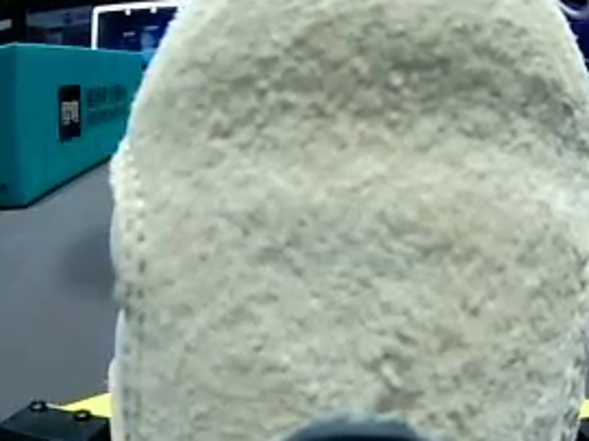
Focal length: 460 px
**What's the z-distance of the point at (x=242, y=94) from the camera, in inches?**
Approximately 2.0 in.

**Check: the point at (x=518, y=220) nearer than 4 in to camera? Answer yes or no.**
Yes.

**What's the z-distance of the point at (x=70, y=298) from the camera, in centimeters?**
Approximately 21.4 cm.

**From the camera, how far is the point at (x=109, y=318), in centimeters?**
Approximately 19.8 cm.

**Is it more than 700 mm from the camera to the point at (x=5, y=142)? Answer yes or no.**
No.

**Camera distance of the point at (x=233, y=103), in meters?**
Approximately 0.050 m.

